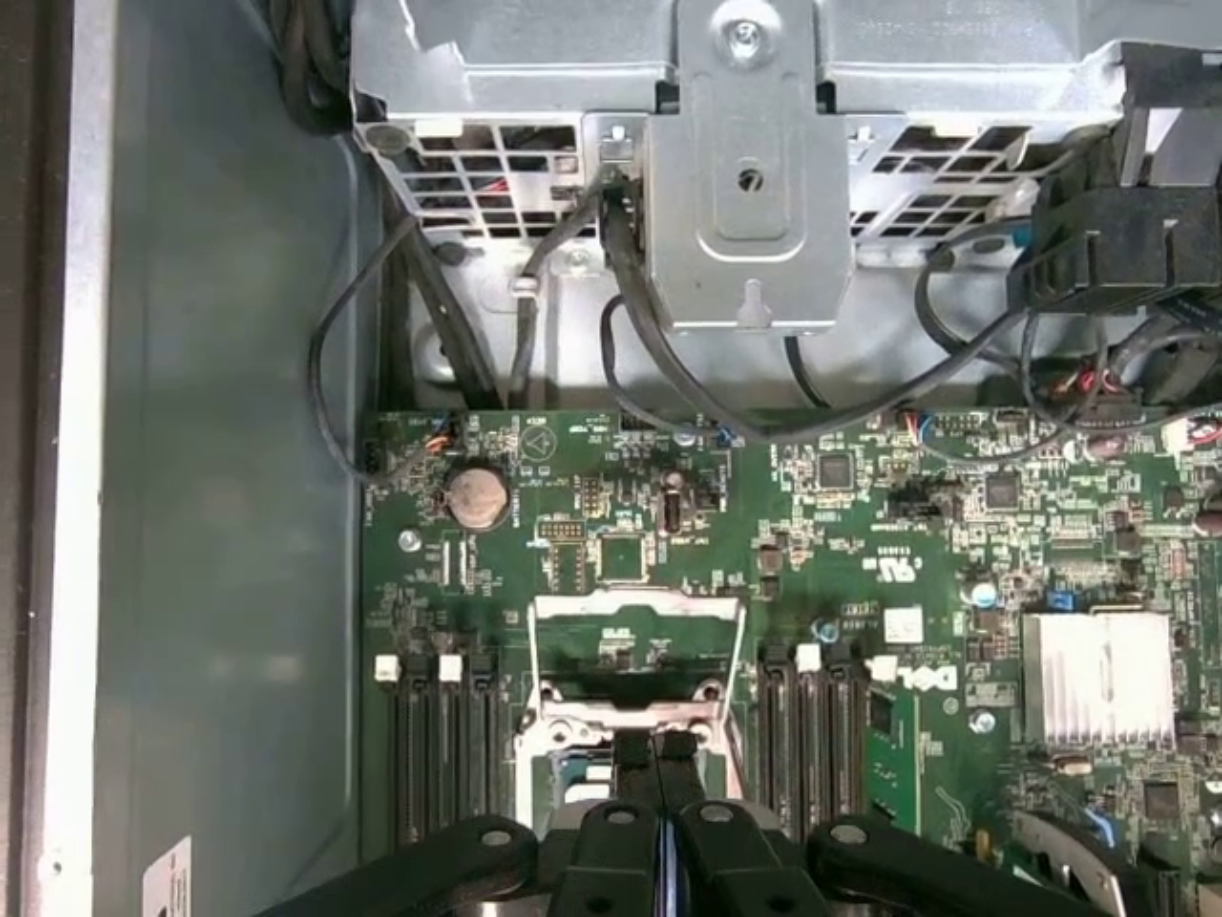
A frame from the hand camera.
estimated width of the finned silver heatsink at pixel (1096, 681) - 47 mm
the cpu cover at pixel (636, 606) vs the metal drive cage at pixel (745, 153) nearer - the metal drive cage
real distance the metal drive cage at pixel (745, 153) to the green motherboard at pixel (629, 516) - 124 mm
the round coin battery at pixel (476, 501) depth value - 254 mm
the round coin battery at pixel (476, 501) width, estimated - 21 mm
